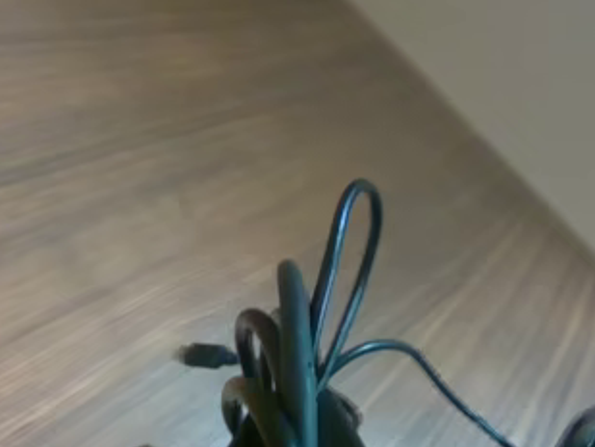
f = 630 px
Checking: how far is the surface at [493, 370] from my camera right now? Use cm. 56.1
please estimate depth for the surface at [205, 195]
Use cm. 50.8
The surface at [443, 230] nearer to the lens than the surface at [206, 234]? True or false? False
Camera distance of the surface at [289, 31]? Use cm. 73.2
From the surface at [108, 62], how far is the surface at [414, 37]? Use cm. 45.1
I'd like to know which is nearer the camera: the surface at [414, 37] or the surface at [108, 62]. surface at [108, 62]
